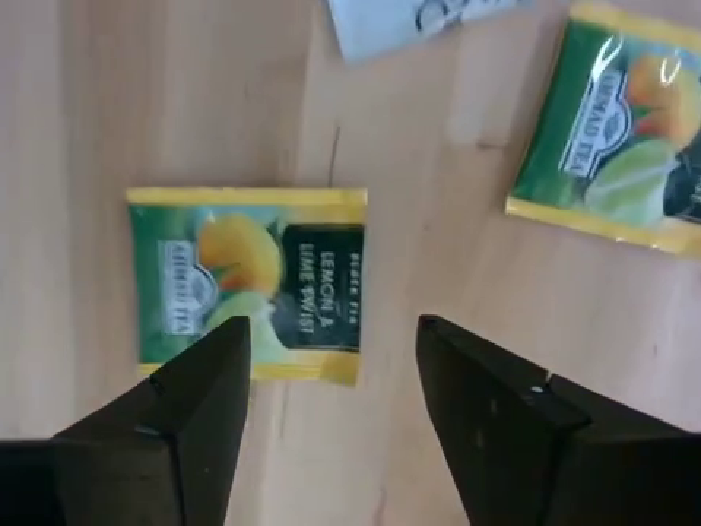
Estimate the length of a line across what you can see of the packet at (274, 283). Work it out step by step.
Actual span ≈ 7.3 cm
Endpoints: (137, 279), (360, 287)
Span in pixels = √((360 − 137)² + (287 − 279)²) = 223 px
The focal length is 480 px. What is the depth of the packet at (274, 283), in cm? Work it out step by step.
Distance = focal length × actual span / span in pixels = 480 × 7.3 / 223 = 15.7 cm
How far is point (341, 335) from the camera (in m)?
0.160
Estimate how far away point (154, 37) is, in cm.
14.1
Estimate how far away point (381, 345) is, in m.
0.163
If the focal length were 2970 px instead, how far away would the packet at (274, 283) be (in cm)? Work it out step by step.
Distance = focal length × actual span / span in pixels = 2970 × 7.3 / 223 = 97.2 cm
